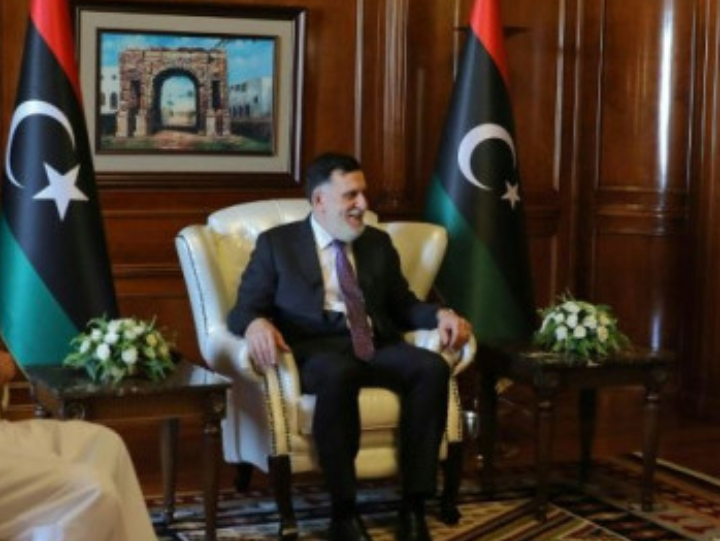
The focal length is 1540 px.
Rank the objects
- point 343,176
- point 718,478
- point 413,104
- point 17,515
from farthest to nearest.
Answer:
point 413,104, point 718,478, point 343,176, point 17,515

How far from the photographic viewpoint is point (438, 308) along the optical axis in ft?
16.3

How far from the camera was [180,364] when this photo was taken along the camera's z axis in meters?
4.78

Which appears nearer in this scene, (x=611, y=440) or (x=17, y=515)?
(x=17, y=515)

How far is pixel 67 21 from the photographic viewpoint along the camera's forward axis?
18.8 feet

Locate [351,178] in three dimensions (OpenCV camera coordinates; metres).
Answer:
(-0.03, -0.29, 4.88)

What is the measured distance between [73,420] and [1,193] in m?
1.67

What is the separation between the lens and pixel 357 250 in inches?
197

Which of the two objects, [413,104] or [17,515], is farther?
[413,104]

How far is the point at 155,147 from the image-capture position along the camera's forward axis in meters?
6.62

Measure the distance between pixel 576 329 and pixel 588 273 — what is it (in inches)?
96.9

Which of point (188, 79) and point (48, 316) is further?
point (188, 79)

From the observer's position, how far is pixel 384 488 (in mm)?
5523

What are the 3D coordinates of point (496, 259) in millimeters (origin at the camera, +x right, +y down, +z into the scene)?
(549, -46, 6194)

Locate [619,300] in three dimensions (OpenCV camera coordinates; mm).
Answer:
(1259, 145, 7423)

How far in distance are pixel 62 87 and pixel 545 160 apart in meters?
2.64

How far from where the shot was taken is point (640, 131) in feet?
24.0

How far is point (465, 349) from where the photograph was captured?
4939mm

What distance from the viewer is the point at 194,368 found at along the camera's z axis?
4.75m

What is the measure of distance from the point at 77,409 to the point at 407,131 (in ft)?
9.66

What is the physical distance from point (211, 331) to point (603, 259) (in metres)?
2.94

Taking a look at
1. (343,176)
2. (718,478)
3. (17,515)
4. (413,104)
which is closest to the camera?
(17,515)

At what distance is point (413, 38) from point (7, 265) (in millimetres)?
2341
